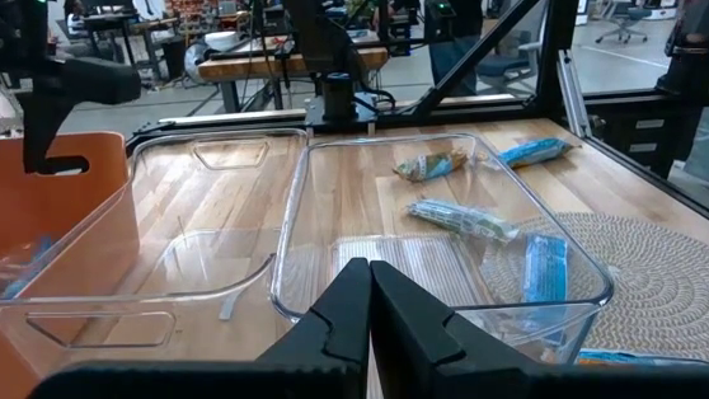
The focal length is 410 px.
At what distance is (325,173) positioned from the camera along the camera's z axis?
573 mm

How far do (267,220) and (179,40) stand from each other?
9.619 feet

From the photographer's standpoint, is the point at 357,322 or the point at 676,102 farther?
the point at 676,102

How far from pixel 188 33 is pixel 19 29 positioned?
10.189ft

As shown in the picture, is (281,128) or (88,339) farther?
(281,128)

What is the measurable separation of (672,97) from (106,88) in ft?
2.807

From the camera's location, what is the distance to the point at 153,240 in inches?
17.27

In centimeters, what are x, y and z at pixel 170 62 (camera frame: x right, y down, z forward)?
(-133.5, -99.2, 294.8)

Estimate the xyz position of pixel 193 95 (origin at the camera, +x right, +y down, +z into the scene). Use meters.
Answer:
(-1.149, -0.739, 2.903)

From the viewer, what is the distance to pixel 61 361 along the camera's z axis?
0.292m

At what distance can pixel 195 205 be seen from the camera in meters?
0.510

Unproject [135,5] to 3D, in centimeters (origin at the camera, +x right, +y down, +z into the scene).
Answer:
(-160.7, -142.0, 296.2)

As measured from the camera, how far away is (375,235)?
1.383 ft

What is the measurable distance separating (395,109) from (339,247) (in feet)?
1.247

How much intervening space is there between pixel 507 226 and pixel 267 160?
1.261 ft

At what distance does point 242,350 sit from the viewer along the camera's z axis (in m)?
0.294

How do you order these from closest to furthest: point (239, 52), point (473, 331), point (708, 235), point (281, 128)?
1. point (473, 331)
2. point (708, 235)
3. point (281, 128)
4. point (239, 52)

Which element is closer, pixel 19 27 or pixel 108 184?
pixel 19 27

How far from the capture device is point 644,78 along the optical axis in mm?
2708

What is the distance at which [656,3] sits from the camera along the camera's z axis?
389.0 cm

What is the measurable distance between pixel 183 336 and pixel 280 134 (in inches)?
18.98

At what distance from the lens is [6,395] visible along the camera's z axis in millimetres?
250

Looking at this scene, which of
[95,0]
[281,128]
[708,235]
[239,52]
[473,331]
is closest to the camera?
[473,331]
